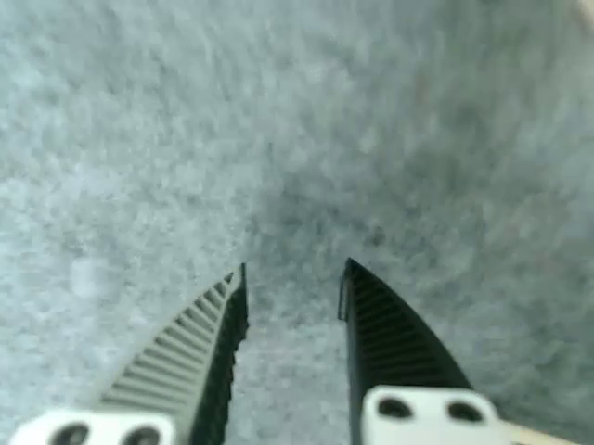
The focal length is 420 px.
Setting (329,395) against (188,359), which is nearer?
(188,359)

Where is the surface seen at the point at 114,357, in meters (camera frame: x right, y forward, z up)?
(-0.057, 0.138, -0.044)

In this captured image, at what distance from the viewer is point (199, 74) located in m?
0.11

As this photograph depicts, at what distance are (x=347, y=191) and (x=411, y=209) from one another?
0.02 m

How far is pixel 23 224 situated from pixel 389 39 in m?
0.12

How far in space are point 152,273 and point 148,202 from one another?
23 millimetres

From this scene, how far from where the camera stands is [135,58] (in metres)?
0.11

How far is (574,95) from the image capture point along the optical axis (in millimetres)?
107

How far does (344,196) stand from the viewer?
118 mm

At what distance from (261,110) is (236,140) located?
1.1 centimetres

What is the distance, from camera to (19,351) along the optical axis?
139 mm

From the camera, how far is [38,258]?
0.13 meters

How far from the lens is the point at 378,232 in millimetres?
121

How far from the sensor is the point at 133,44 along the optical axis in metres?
0.11

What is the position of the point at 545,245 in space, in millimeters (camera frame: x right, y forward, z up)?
(73, 121, -7)

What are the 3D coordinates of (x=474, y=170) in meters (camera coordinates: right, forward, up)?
(0.050, 0.114, 0.014)

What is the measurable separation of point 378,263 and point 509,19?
0.232 ft

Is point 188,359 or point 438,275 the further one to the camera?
point 438,275

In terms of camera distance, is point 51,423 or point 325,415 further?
point 325,415

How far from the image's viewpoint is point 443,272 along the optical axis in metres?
0.12

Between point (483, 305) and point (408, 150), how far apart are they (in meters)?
0.05
